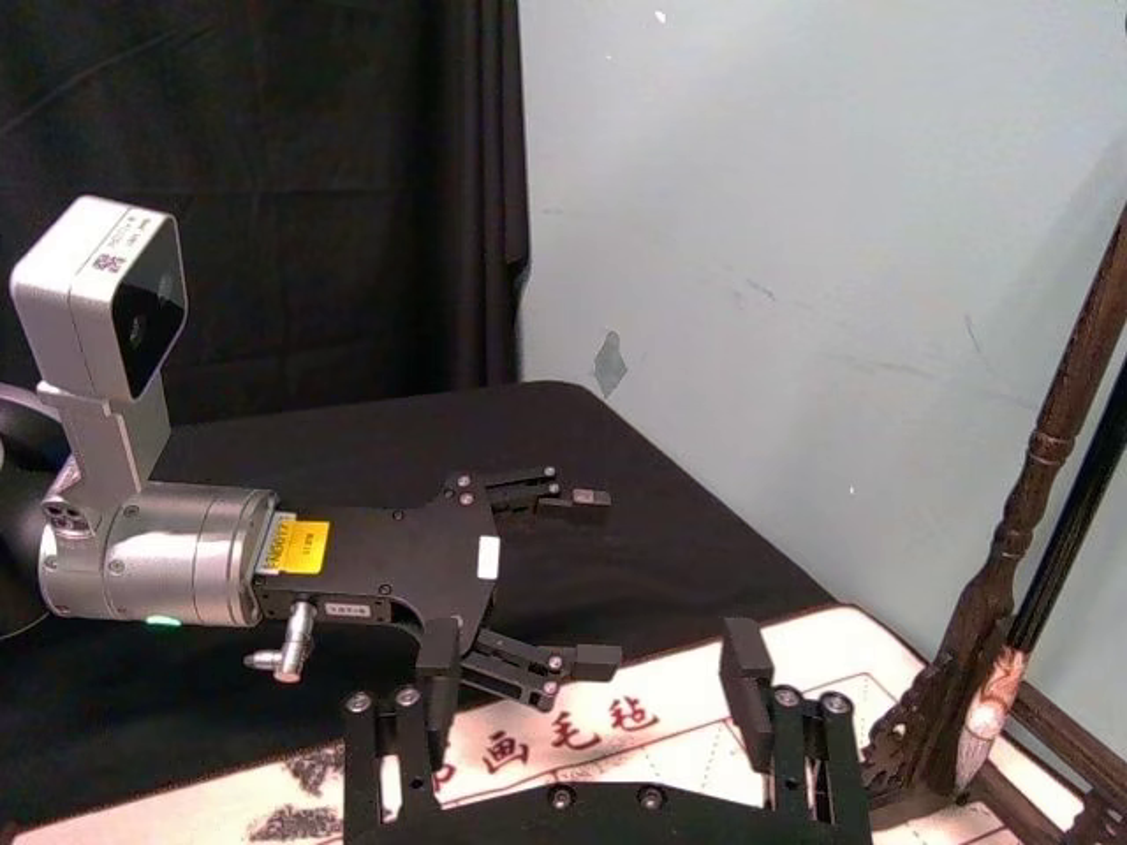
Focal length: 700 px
To grasp the yellow sticker, what opening width is needed? Use centimeters. Roughly is fine. -> 2
